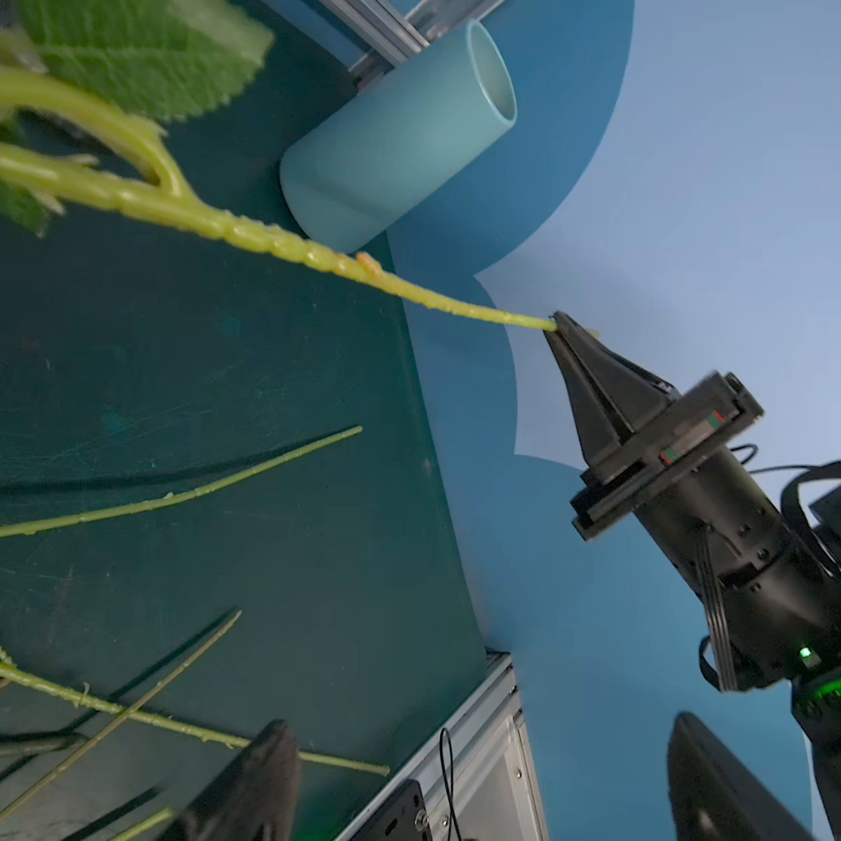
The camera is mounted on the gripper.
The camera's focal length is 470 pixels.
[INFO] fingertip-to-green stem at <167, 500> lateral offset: 0.204 m left
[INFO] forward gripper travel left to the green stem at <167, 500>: 0.198 m
